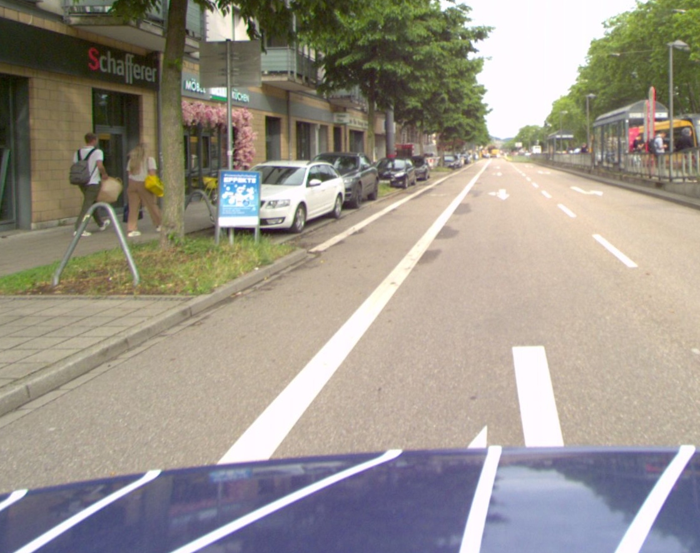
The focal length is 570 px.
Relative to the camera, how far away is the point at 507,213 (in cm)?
1482

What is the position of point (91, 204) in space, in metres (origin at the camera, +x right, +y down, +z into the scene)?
(-4.51, -1.44, 11.97)

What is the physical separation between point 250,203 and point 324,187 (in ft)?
14.3

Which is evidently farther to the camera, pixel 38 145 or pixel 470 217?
pixel 470 217

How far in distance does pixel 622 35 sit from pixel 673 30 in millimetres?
15936

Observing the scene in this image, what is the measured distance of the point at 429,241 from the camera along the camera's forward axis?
11215 mm

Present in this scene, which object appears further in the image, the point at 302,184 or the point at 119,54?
the point at 119,54

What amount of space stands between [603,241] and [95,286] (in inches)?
304

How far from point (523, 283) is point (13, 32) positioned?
10.4 metres

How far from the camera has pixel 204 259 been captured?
8921 mm

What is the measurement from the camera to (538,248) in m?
9.57

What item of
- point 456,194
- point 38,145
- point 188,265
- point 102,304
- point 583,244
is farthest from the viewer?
point 456,194

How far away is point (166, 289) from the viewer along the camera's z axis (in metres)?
7.77

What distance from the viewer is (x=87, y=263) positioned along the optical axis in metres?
10.1

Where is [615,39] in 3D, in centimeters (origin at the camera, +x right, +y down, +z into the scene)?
(2683, -2369, 5080)

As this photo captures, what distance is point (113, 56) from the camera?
1416 cm

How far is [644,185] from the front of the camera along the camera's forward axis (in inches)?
721

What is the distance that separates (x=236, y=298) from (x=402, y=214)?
9.41 m

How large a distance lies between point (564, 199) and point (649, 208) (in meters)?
4.17

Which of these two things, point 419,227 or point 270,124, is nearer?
point 419,227

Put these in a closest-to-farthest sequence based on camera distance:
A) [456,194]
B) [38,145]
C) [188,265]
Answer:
[188,265], [38,145], [456,194]

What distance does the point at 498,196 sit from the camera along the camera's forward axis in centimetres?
2038

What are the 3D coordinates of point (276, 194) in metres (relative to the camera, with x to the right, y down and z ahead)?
(-1.38, -1.74, 12.42)
